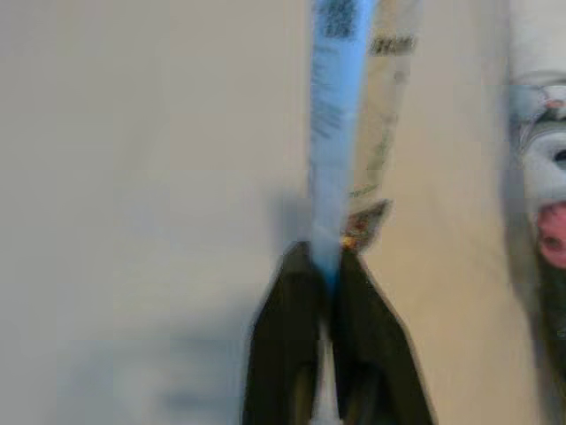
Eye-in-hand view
<question>Tell me the distance from the viewpoint to pixel <147, 374>. I need it in cm. Round it.</question>
<answer>About 14 centimetres.</answer>
<question>How far are pixel <541, 391> and pixel <147, 374> from each other, in cm? Round it.</question>
<answer>About 16 centimetres.</answer>
<question>Using depth, how far is pixel <165, 413> from pixel <480, 91>, in cm? Round it.</question>
<answer>About 30 centimetres.</answer>
<question>Tell me the distance from the viewpoint to pixel <165, 413>. I need it in cm. Round it.</question>
<answer>About 13 centimetres.</answer>
<question>Which one is more in the foreground, pixel <554, 50> or pixel <149, 385>?</question>
<answer>Pixel <149, 385>.</answer>
<question>How far into the scene is pixel <541, 391>, counting from the camera, in cm? Round it.</question>
<answer>About 15 centimetres.</answer>
<question>I want to know how far pixel <338, 134> is from pixel <554, 50>. I need it in cm. Round it.</question>
<answer>About 29 centimetres.</answer>
